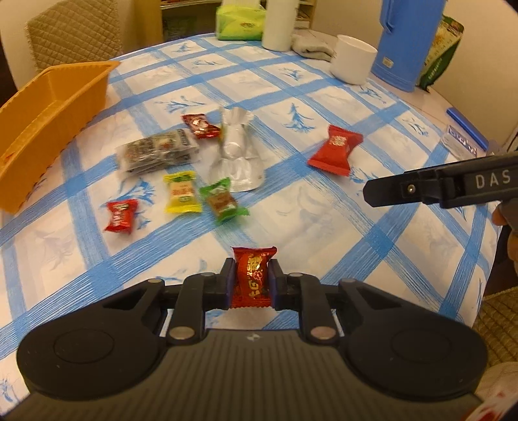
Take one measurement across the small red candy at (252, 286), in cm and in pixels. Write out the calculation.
True size ≈ 3.6 cm
Edges: (252, 307), (254, 248)
Apparent size = √((254 − 252)² + (307 − 248)²) = 59 px
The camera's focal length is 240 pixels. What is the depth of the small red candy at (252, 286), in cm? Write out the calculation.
Depth = focal length × true size / apparent size = 240 × 3.6 / 59 = 14.6 cm
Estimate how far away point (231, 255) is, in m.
0.192
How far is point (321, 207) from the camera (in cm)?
22.8
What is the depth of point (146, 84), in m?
0.340
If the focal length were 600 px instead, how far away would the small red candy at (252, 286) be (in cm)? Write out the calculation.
Depth = focal length × true size / apparent size = 600 × 3.6 / 59 = 36.6 cm
